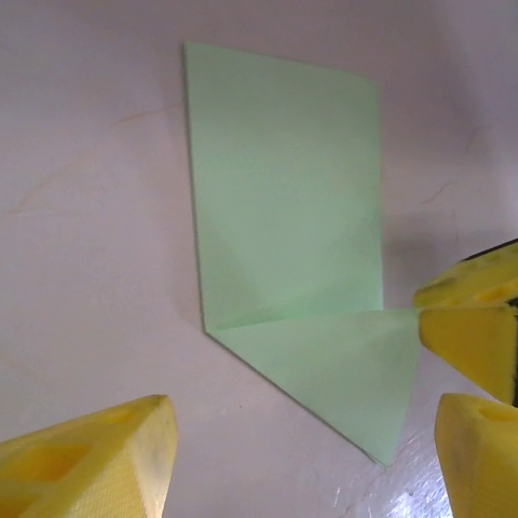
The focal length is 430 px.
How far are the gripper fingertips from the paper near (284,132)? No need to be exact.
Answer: roughly 5 inches
